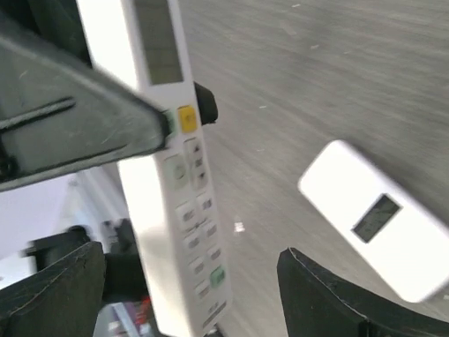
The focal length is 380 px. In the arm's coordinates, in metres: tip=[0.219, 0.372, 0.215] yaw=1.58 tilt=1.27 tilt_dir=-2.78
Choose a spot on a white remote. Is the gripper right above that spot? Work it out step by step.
White remote: at (134, 33)
Going straight down, the gripper lands at: (190, 255)
Gap right in the picture ≈ 0.015 m, ignoring height (the point only appears left of the landing spot because of the viewpoint)
Gap up in the picture ≈ 0.070 m
Picture right, in the arm's axes = (cos(yaw), sin(yaw)) = (cos(1.58), sin(1.58)) = (-0.009, 1.000)
Picture up, in the arm's axes = (-sin(yaw), cos(yaw)) = (-1.000, -0.009)
Move = gap right · picture right + gap up · picture up = 0.015 · (-0.009, 1.000) + 0.070 · (-1.000, -0.009) = (-0.070, 0.014) m
Target = tip + move = (0.219, 0.372) + (-0.070, 0.014) = (0.149, 0.386) m
Distance to move = √((-0.070)² + 0.014²) = 0.071 m
Lined up (within 0.02 m)? 0.071 ≥ 0.02, so no
